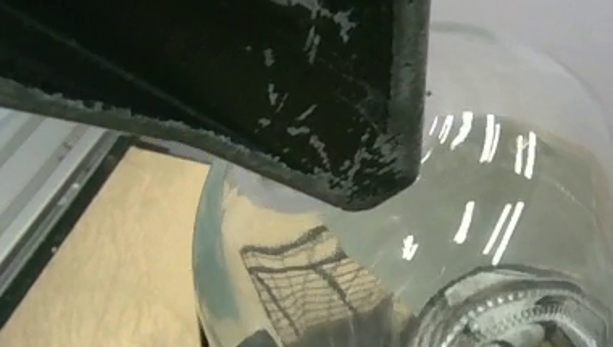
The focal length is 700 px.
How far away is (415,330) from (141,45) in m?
0.07

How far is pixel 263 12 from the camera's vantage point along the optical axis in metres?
0.07

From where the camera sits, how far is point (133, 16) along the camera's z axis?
70mm

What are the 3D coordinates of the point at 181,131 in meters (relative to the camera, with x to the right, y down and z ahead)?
(-0.013, -0.004, 0.081)

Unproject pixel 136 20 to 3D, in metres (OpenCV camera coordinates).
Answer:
(-0.015, -0.014, 0.070)

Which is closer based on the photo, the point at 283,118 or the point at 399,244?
the point at 283,118

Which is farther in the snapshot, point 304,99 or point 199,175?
point 199,175

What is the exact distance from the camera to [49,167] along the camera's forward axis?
0.50 metres

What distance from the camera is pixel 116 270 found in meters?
0.45

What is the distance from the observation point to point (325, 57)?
0.246 feet

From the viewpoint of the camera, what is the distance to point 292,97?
0.08 m

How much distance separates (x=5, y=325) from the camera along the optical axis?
1.367 ft

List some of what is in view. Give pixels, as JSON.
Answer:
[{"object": "clear bottle", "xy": [446, 323]}]

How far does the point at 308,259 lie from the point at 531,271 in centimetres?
3.9

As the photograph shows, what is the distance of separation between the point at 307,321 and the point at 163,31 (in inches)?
2.48

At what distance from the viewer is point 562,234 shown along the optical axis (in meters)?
0.12

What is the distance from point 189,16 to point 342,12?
14 mm

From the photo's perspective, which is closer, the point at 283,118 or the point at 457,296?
the point at 283,118
